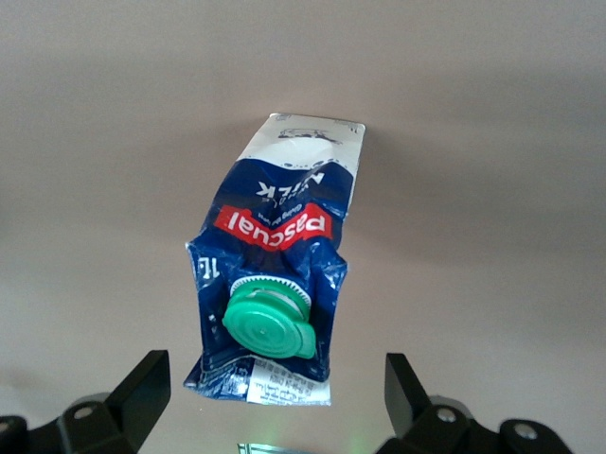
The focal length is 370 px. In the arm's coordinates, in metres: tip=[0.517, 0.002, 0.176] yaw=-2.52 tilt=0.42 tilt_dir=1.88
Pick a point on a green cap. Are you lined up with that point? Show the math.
Green cap: at (266, 317)
Going straight down, the gripper lands at: (281, 361)
Gap right in the image ≈ -0.001 m
Gap up in the image ≈ 0.042 m
Image right, in the arm's axes = (cos(yaw), sin(yaw)) = (cos(-2.52), sin(-2.52)) = (-0.813, -0.582)
Image up, in the arm's axes = (-sin(yaw), cos(yaw)) = (0.582, -0.813)
Move = gap right × image right + gap up × image up = -0.001 × (-0.813, -0.582) + 0.042 × (0.582, -0.813) = (0.025, -0.034) m
Target = tip + move = (0.517, 0.002) + (0.025, -0.034) = (0.542, -0.032) m
Distance to move = √(0.025² + (-0.034)²) = 0.042 m
Lined up (within 0.02 m)? 0.042 ≥ 0.02, so no
